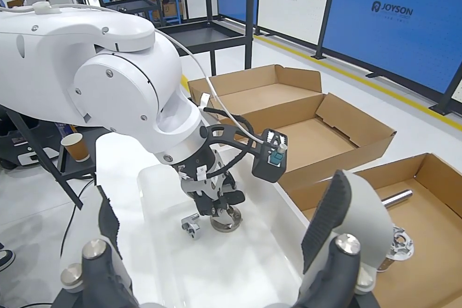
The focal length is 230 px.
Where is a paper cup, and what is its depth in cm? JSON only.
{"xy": [73, 148], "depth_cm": 83.5}
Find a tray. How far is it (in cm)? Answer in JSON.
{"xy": [223, 276], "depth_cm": 31.7}
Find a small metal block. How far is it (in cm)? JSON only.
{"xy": [191, 227], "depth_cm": 36.5}
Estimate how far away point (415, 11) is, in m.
1.507
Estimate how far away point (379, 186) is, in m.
0.417
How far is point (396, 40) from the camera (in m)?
1.681
